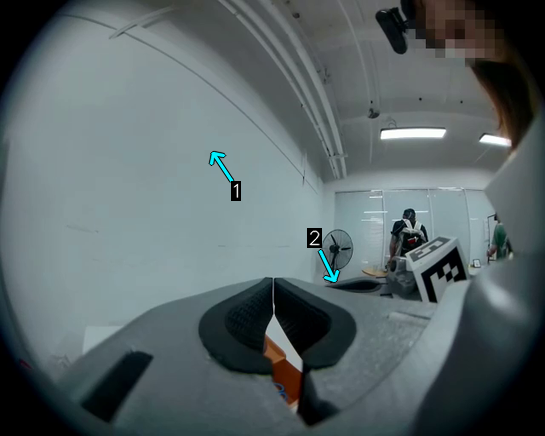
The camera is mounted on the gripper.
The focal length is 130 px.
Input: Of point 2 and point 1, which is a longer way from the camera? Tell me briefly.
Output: Point 2 is farther.
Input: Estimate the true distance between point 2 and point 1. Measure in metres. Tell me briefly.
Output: Estimated: 2.92 m.
